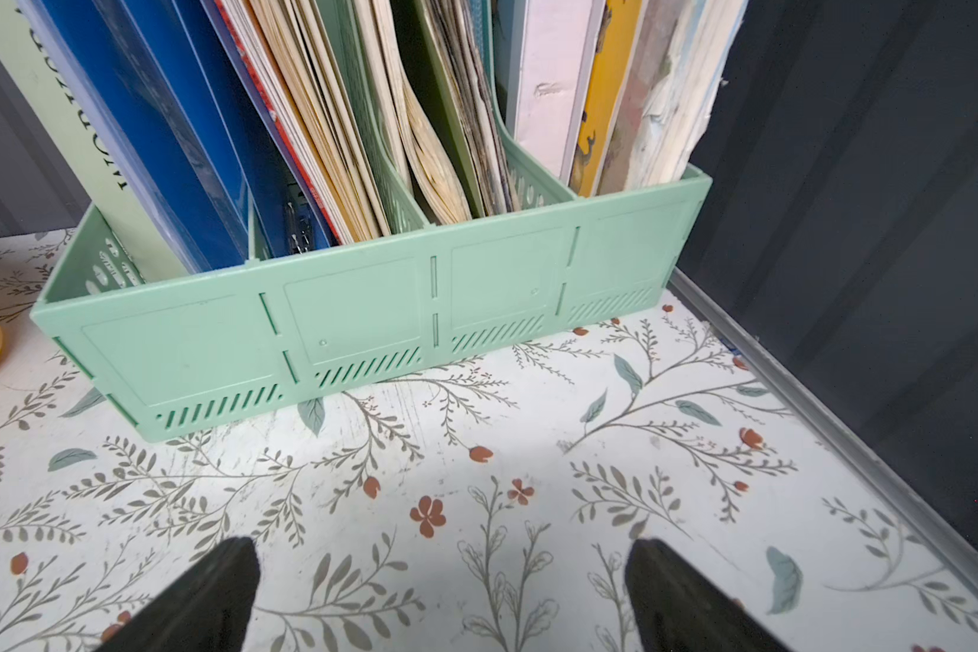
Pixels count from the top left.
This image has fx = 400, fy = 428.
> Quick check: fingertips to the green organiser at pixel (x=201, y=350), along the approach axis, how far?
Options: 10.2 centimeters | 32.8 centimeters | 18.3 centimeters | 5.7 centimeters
10.2 centimeters
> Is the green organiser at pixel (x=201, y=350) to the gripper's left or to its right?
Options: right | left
left
